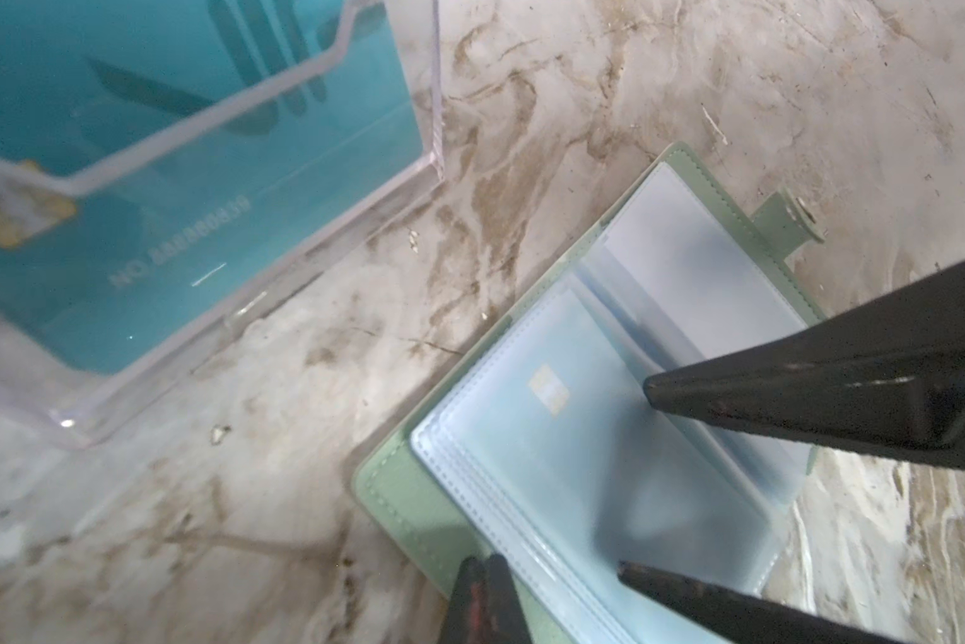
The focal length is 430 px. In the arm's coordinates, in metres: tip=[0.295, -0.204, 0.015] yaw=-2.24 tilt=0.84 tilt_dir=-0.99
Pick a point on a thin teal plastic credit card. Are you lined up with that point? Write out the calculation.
Thin teal plastic credit card: pixel (55, 50)
Where the gripper would land if lowered straight down: (467, 584)
Error right in the image ~ -0.076 m
Error up in the image ~ 0.074 m
Image right, in the arm's axes = (cos(yaw), sin(yaw)) = (cos(-2.24), sin(-2.24)) = (-0.620, -0.784)
Image up, in the arm's axes = (-sin(yaw), cos(yaw)) = (0.784, -0.620)
Move = error right * image right + error up * image up = -0.076 * (-0.620, -0.784) + 0.074 * (0.784, -0.620) = (0.105, 0.014) m
Target = tip + move = (0.295, -0.204) + (0.105, 0.014) = (0.400, -0.190) m
Length of the move = sqrt(0.105**2 + 0.014**2) = 0.106 m
Lined up (within 0.02 m)? 0.106 >= 0.02, so no
